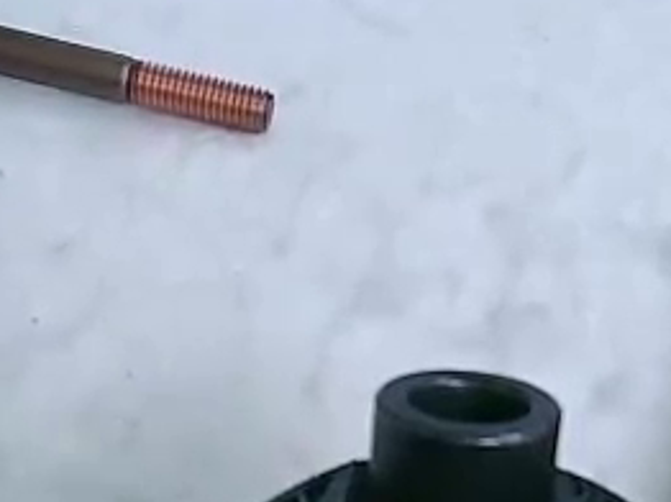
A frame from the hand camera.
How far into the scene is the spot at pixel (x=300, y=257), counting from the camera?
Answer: 22.8cm.
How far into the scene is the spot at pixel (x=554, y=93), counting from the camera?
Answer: 25.6cm.
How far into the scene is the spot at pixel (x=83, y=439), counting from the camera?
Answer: 20.4cm.
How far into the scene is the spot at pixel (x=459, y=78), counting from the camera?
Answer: 25.8cm.
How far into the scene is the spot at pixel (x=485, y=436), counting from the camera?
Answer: 11.9cm.
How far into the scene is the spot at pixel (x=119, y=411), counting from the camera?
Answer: 20.8cm.
